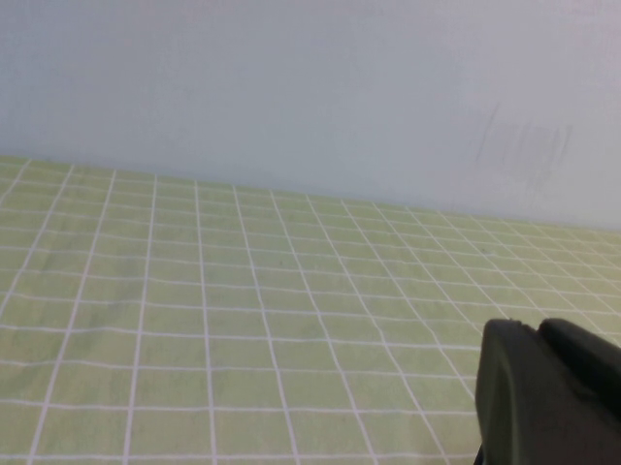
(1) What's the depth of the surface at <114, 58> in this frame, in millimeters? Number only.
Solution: 713
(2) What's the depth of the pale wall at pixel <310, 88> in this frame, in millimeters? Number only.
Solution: 773
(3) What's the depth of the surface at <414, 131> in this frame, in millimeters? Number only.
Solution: 831
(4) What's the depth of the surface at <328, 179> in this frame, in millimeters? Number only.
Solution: 844
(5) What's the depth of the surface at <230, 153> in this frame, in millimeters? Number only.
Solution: 800
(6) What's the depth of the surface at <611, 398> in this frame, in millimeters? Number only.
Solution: 85
